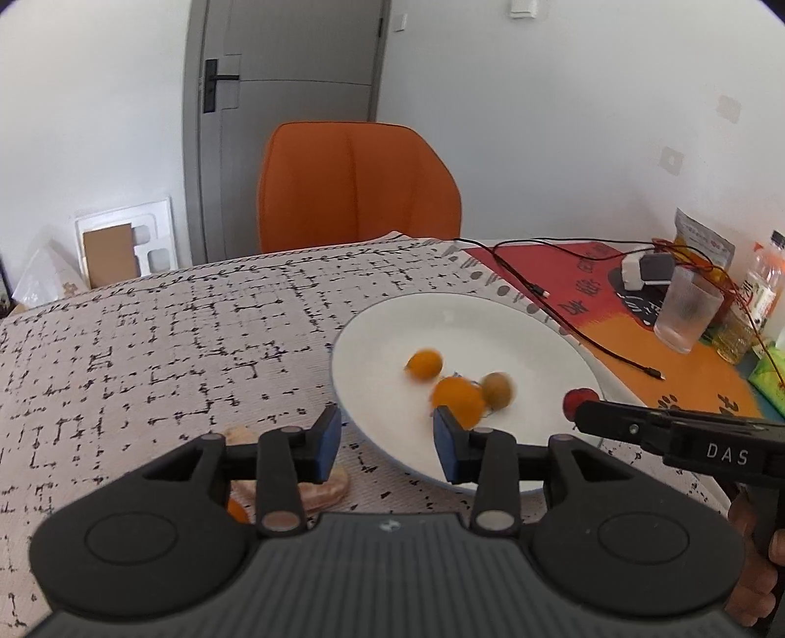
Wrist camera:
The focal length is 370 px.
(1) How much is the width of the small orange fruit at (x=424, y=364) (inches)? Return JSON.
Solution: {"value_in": 1}
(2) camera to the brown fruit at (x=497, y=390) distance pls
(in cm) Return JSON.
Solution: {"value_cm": 25}
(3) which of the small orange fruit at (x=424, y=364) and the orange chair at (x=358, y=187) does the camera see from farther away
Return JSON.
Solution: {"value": "orange chair"}
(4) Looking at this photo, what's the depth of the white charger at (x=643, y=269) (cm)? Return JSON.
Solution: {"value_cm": 51}
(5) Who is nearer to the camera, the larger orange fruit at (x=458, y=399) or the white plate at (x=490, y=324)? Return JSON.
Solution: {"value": "larger orange fruit"}
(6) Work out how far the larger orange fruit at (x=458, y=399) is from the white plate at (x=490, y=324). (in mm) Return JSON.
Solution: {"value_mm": 120}
